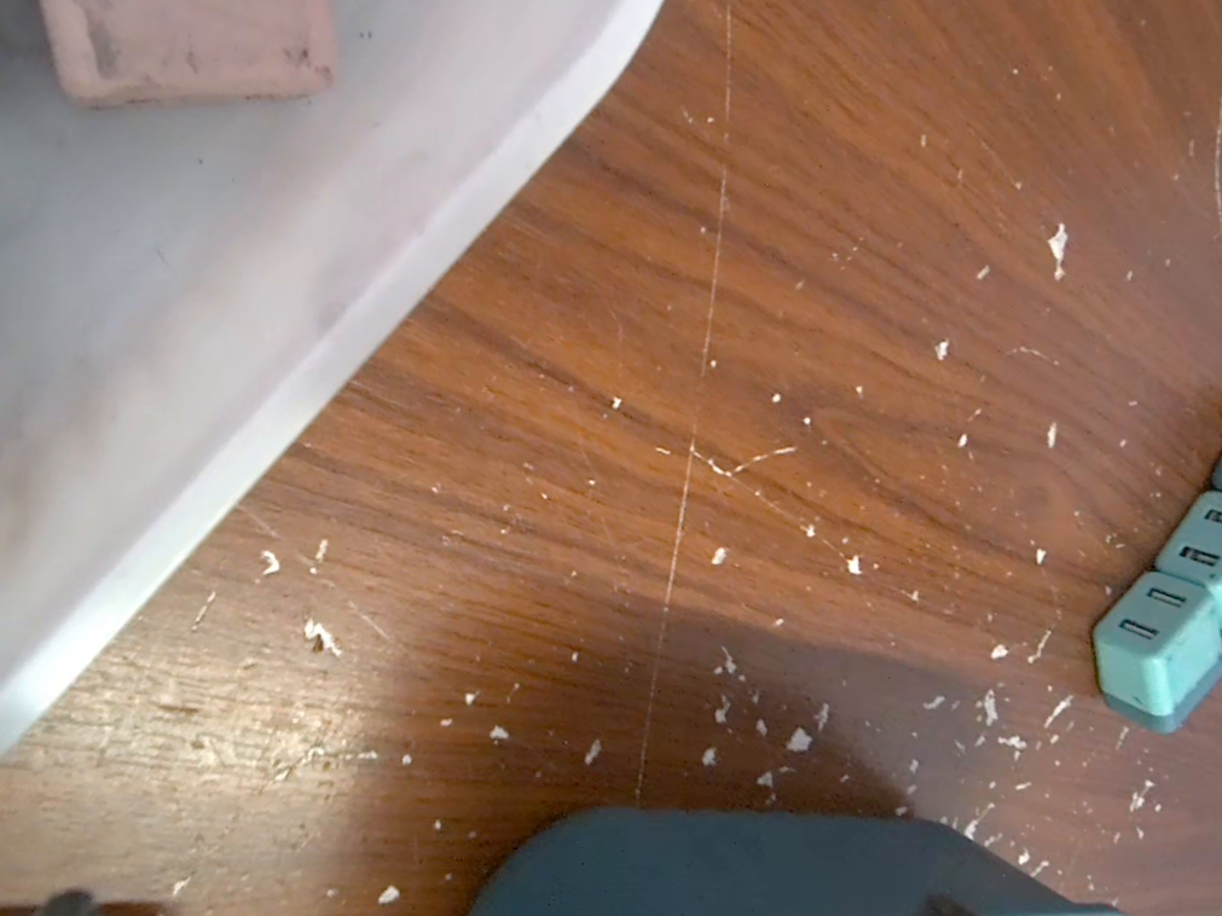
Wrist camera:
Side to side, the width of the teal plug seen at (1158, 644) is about 4.7 cm.
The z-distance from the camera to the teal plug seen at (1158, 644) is 31.0 cm.
